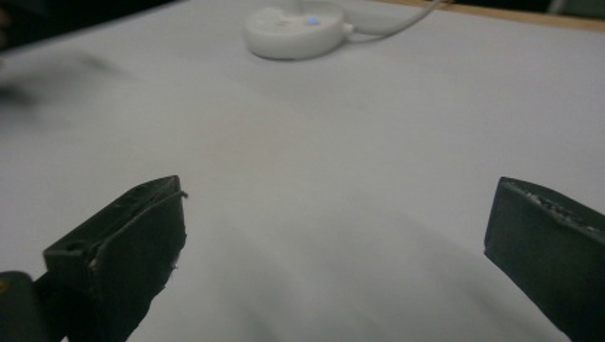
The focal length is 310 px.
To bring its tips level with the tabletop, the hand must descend 59 millimetres.
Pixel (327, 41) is 16 millimetres above the tabletop.
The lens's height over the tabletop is 141 millimetres.
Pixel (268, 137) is 0 millimetres above the tabletop.
